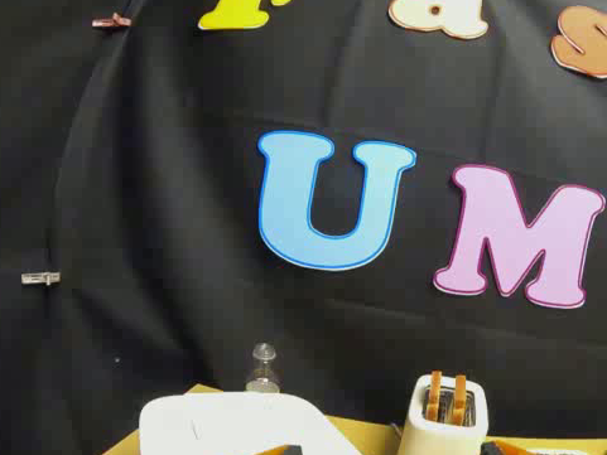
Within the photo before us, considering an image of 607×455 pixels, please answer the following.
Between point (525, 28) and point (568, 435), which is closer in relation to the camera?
point (568, 435)

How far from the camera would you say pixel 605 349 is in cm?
63.4

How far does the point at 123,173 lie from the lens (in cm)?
89.3

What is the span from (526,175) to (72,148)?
3.365ft

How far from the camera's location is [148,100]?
87.0 centimetres

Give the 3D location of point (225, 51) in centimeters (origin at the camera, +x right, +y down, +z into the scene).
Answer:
(-20.5, -47.8, 87.5)

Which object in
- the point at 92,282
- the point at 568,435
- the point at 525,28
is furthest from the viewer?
the point at 92,282

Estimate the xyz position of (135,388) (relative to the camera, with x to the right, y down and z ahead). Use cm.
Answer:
(-43.6, 42.9, 86.8)

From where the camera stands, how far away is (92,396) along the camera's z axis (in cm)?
83.8

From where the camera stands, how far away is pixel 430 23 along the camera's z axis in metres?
0.77

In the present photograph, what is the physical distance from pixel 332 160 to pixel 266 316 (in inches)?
15.35

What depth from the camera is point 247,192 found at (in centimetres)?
85.2

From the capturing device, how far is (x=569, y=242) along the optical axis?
0.69 metres

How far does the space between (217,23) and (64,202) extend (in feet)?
1.97

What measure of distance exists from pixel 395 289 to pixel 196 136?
0.58 meters

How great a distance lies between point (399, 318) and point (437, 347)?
0.10 m

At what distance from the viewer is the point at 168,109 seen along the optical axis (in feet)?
2.87

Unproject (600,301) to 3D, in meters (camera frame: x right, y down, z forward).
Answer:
(0.601, 0.163, 0.650)

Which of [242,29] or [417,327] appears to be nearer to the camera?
[417,327]

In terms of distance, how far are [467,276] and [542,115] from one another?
42.2cm

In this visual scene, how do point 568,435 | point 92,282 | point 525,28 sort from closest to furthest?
point 568,435
point 525,28
point 92,282

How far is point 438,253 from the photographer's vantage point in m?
0.76
